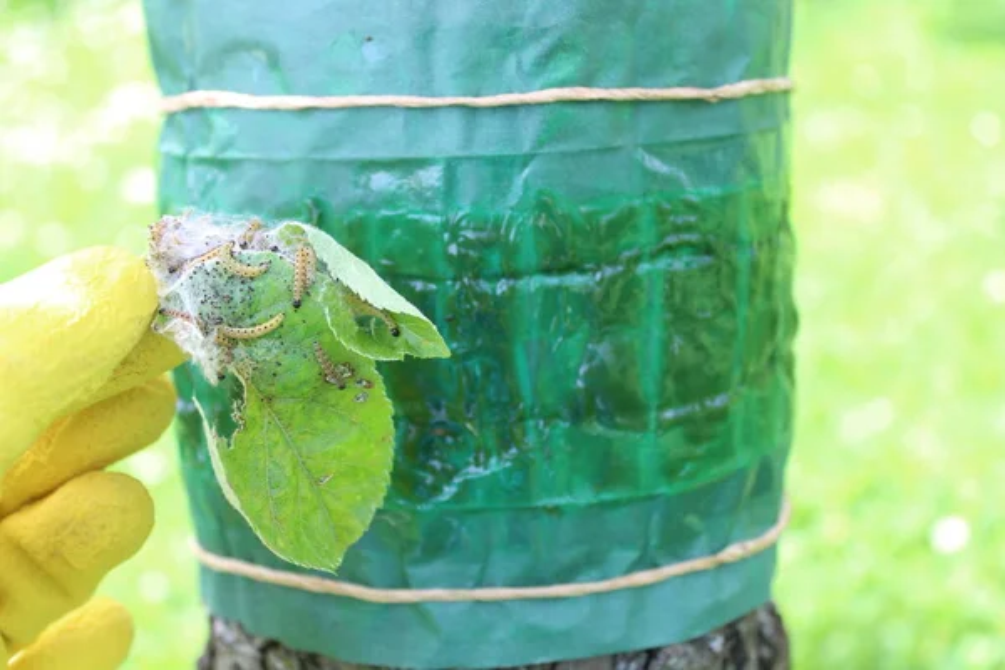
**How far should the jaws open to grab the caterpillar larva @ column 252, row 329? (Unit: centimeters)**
0.3 centimeters.

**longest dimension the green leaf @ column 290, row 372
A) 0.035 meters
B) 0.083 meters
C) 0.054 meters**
B

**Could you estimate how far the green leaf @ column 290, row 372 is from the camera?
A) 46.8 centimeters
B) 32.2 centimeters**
A

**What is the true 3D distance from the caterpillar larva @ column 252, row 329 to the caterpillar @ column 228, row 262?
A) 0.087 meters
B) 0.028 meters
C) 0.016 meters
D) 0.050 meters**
C

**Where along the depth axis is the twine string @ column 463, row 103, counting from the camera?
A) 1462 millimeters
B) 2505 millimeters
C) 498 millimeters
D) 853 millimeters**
C

